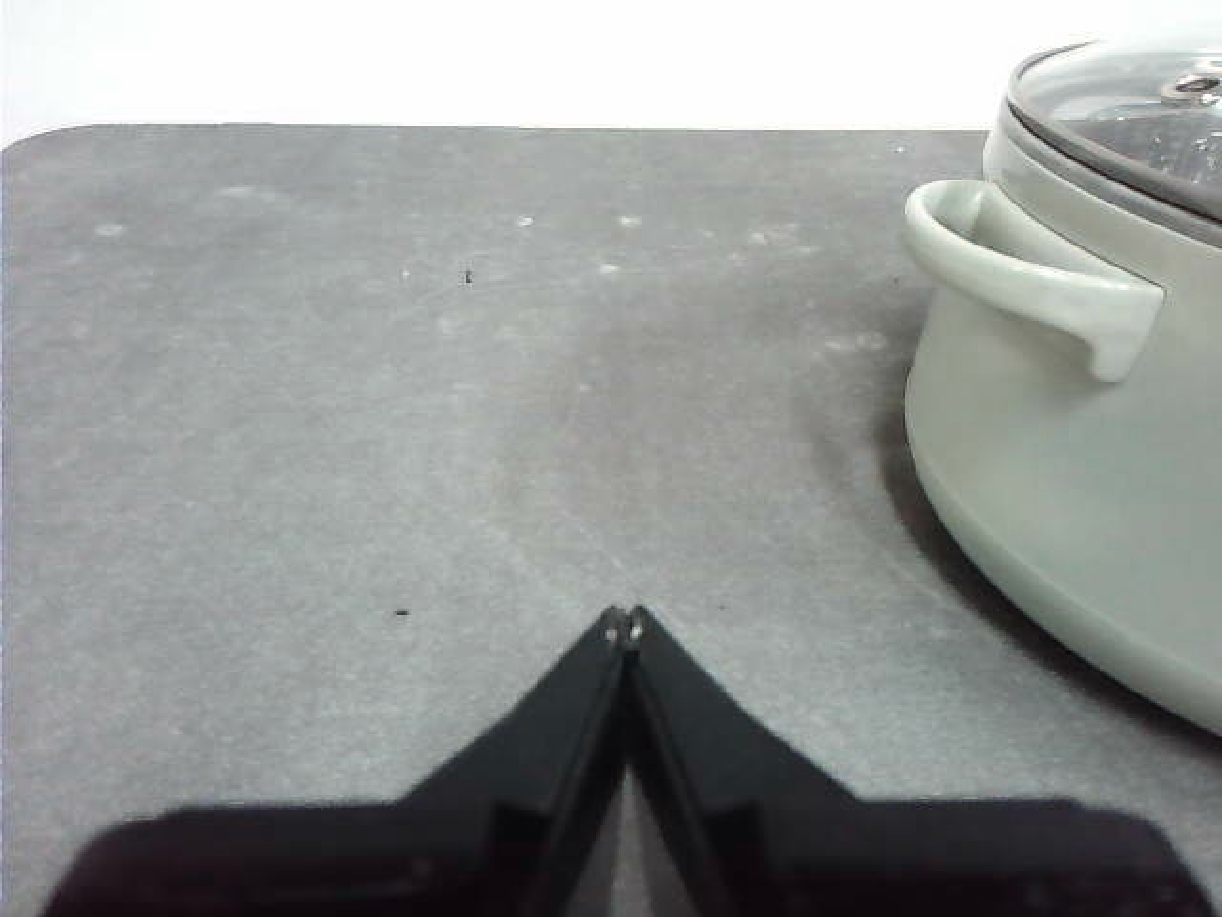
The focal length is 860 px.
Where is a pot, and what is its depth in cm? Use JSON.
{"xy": [1062, 409], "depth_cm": 21.9}
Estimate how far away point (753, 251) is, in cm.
50.9
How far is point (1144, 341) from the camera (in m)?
0.19
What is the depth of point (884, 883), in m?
0.05
